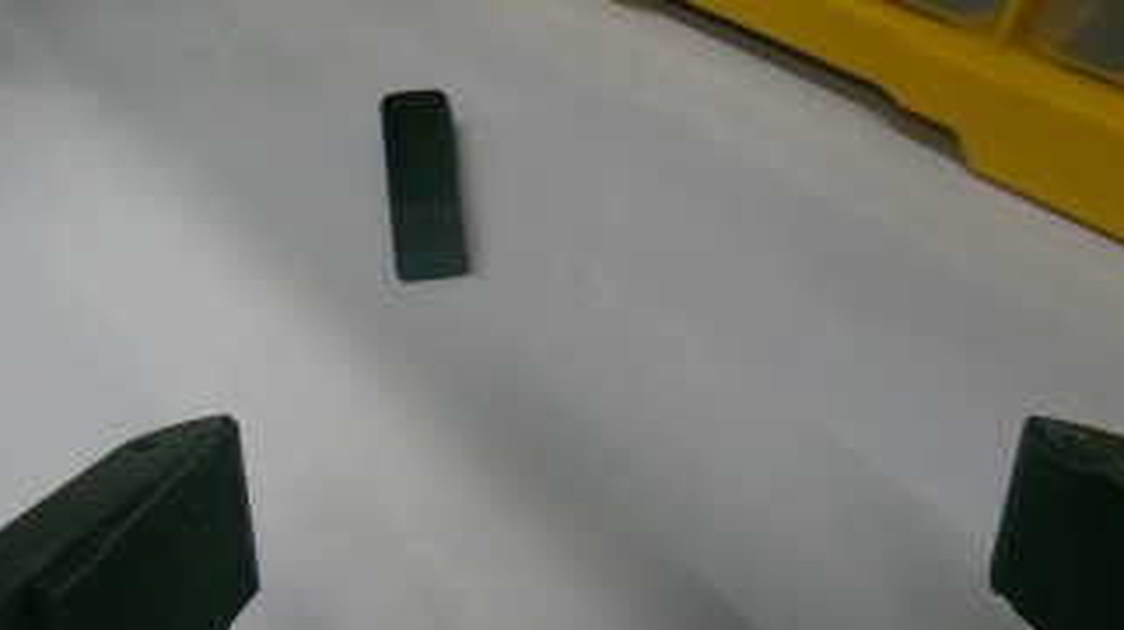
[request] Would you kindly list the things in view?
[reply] Dark block, yellow item, gripper jaws, pale surface
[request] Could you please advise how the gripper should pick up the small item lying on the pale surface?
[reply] Please close the jaws gently across its narrower sides.
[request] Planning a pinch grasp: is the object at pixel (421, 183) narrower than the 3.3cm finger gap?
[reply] Yep
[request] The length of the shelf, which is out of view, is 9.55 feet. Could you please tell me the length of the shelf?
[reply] 9.55 feet
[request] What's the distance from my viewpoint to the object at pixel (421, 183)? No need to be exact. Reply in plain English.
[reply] The estimated depth of the object at pixel (421, 183) from the camera is 17cm.
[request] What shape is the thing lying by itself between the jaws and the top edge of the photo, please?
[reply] A long rectangle with rounded corners
